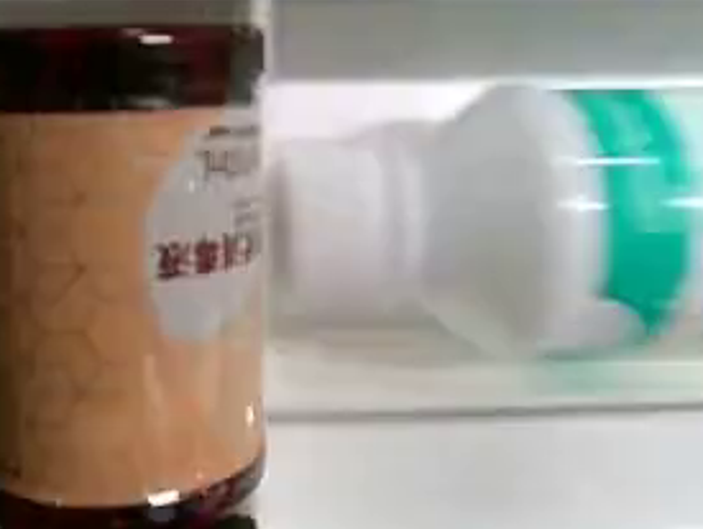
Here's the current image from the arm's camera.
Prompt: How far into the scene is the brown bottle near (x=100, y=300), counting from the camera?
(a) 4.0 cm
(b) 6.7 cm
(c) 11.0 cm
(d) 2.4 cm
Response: c

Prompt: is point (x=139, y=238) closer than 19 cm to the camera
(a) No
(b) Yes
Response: b

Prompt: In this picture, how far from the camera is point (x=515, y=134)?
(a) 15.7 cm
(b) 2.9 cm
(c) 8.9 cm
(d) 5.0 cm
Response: a

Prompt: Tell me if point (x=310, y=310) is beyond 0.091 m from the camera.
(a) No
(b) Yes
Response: b

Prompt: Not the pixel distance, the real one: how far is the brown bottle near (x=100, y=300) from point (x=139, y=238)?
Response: 0.8 cm

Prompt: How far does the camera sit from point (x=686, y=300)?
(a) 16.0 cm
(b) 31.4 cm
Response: a

